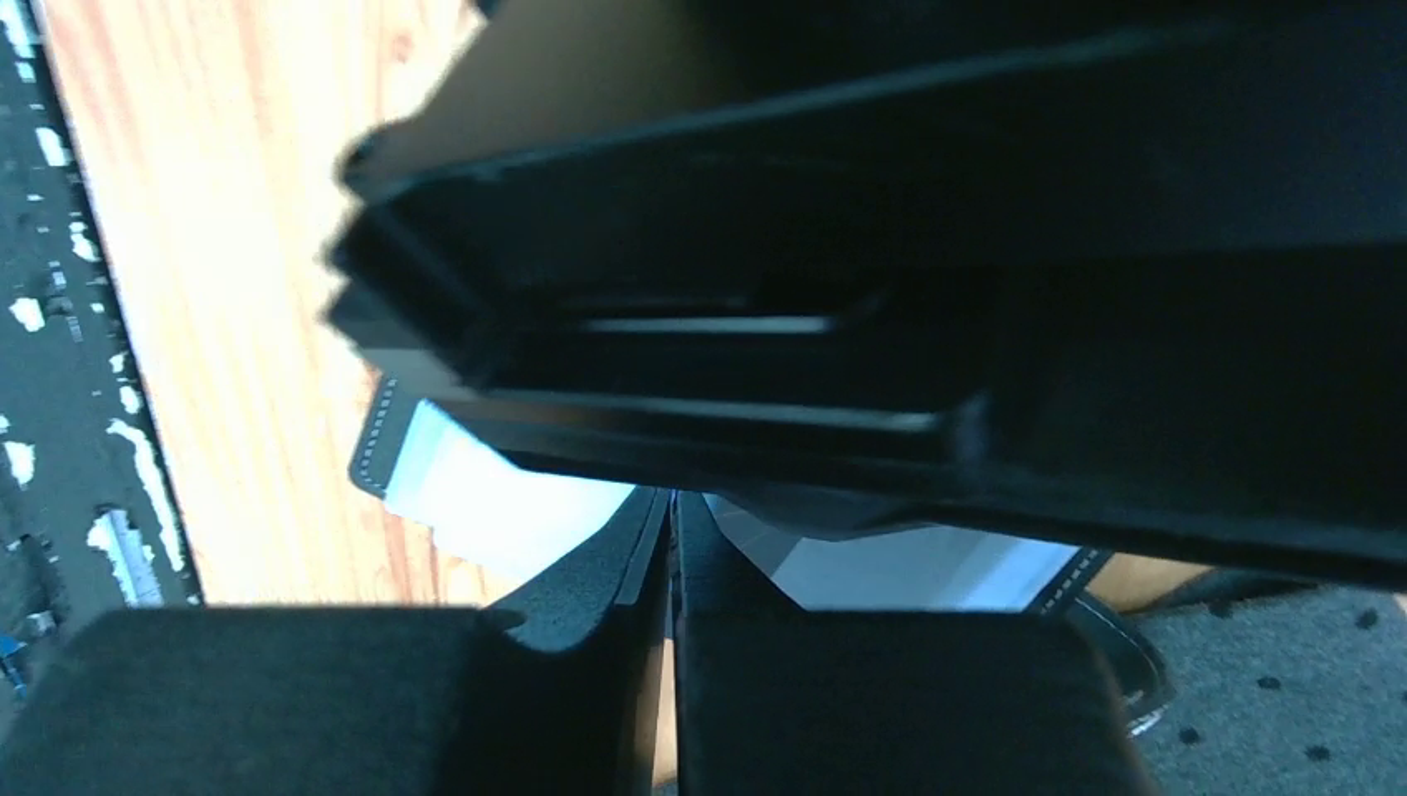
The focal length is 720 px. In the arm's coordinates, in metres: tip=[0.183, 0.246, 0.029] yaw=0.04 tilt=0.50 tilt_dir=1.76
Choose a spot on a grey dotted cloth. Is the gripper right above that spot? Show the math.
Grey dotted cloth: pixel (1281, 725)
Going straight down, the gripper lands at: (675, 460)
Offset right in the picture ~ 0.130 m
Offset up in the picture ~ -0.045 m
Picture right, in the arm's axes = (cos(yaw), sin(yaw)) = (cos(0.04), sin(0.04)) = (0.999, 0.040)
Picture up, in the arm's axes = (-sin(yaw), cos(yaw)) = (-0.040, 0.999)
Move = offset right * picture right + offset up * picture up = 0.130 * (0.999, 0.040) + (-0.045) * (-0.040, 0.999) = (0.132, -0.040) m
Target = tip + move = (0.183, 0.246) + (0.132, -0.040) = (0.315, 0.206) m
Distance to move = sqrt(0.132**2 + (-0.040)**2) = 0.138 m
Lined up (within 0.02 m)? 0.138 >= 0.02, so no
